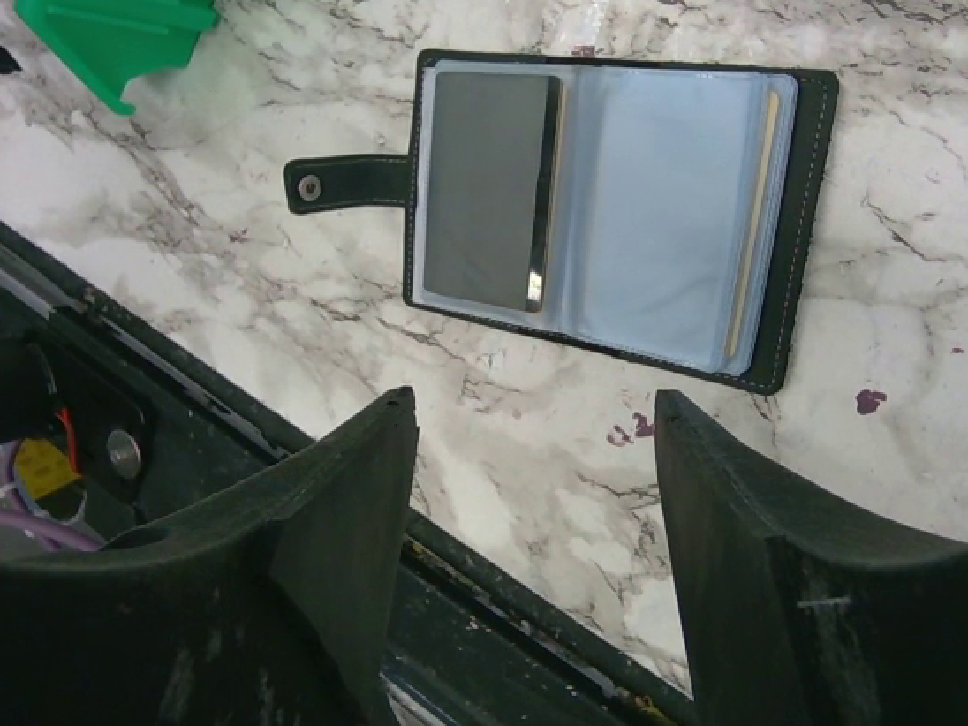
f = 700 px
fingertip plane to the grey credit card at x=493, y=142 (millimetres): 134
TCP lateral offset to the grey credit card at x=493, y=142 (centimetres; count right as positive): -2
